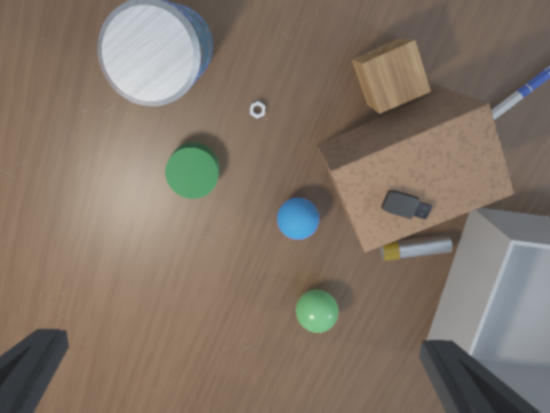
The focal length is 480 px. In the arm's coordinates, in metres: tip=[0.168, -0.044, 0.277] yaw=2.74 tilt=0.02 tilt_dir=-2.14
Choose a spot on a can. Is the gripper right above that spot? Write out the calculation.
Can: pixel (154, 51)
Spot straight below the gripper: (248, 100)
Offset right in the image ≈ -0.060 m
Offset up in the image ≈ 0.049 m
Image right, in the arm's axes = (cos(yaw), sin(yaw)) = (cos(2.74), sin(2.74)) = (-0.920, 0.391)
Image up, in the arm's axes = (-sin(yaw), cos(yaw)) = (-0.391, -0.920)
Move = offset right · image right + offset up · image up = -0.060 · (-0.920, 0.391) + 0.049 · (-0.391, -0.920) = (0.036, -0.069) m
New position = tip + move = (0.168, -0.044) + (0.036, -0.069) = (0.204, -0.113) m
Distance to move = √(0.036² + (-0.069)²) = 0.078 m
Lined up (within 0.02 m)? 0.078 ≥ 0.02, so no
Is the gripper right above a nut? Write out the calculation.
Nut: pixel (261, 113)
Spot straight below the gripper: (248, 100)
Offset right in the image ≈ 0.013 m
Offset up in the image ≈ -0.010 m
Image right, in the arm's axes = (cos(yaw), sin(yaw)) = (cos(2.74), sin(2.74)) = (-0.920, 0.391)
Image up, in the arm's axes = (-sin(yaw), cos(yaw)) = (-0.391, -0.920)
Move = offset right · image right + offset up · image up = 0.013 · (-0.920, 0.391) + (-0.010) · (-0.391, -0.920) = (-0.008, 0.014) m
New position = tip + move = (0.168, -0.044) + (-0.008, 0.014) = (0.160, -0.030) m
Distance to move = √((-0.008)² + 0.014²) = 0.016 m
Lined up (within 0.02 m)? 0.016 < 0.02, so yes
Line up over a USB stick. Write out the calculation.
USB stick: pixel (405, 205)
Spot straight below the gripper: (248, 100)
Offset right in the image ≈ 0.124 m
Offset up in the image ≈ -0.064 m
Image right, in the arm's axes = (cos(yaw), sin(yaw)) = (cos(2.74), sin(2.74)) = (-0.920, 0.391)
Image up, in the arm's axes = (-sin(yaw), cos(yaw)) = (-0.391, -0.920)
Move = offset right · image right + offset up · image up = 0.124 · (-0.920, 0.391) + (-0.064) · (-0.391, -0.920) = (-0.089, 0.107) m
New position = tip + move = (0.168, -0.044) + (-0.089, 0.107) = (0.079, 0.063) m
Distance to move = √((-0.089)² + 0.107²) = 0.139 m
Lined up already (within 0.02 m)? 0.139 ≥ 0.02, so no
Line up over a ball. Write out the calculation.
Ball: pixel (298, 218)
Spot straight below the gripper: (248, 100)
Offset right in the image ≈ 0.048 m
Offset up in the image ≈ -0.098 m
Image right, in the arm's axes = (cos(yaw), sin(yaw)) = (cos(2.74), sin(2.74)) = (-0.920, 0.391)
Image up, in the arm's axes = (-sin(yaw), cos(yaw)) = (-0.391, -0.920)
Move = offset right · image right + offset up · image up = 0.048 · (-0.920, 0.391) + (-0.098) · (-0.391, -0.920) = (-0.006, 0.109) m
New position = tip + move = (0.168, -0.044) + (-0.006, 0.109) = (0.162, 0.065) m
Distance to move = √((-0.006)² + 0.109²) = 0.109 m
Lined up already (within 0.02 m)? 0.109 ≥ 0.02, so no
